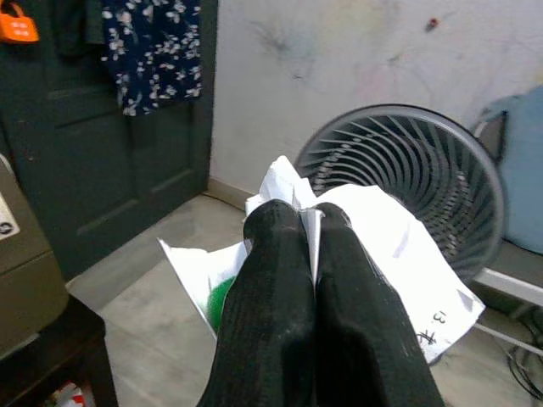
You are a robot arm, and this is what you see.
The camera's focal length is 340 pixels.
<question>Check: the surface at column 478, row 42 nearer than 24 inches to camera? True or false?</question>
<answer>false</answer>
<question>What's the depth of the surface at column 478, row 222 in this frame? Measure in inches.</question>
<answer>around 15.3 inches</answer>
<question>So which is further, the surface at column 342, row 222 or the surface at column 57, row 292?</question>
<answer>the surface at column 57, row 292</answer>
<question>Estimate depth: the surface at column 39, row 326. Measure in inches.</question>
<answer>around 15.3 inches</answer>
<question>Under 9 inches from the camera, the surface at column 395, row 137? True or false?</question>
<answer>false</answer>
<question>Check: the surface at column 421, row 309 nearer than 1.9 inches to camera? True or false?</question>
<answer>false</answer>
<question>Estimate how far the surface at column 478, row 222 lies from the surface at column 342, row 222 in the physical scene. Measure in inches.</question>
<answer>around 14.7 inches</answer>
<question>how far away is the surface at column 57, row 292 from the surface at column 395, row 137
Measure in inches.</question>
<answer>around 17.0 inches</answer>
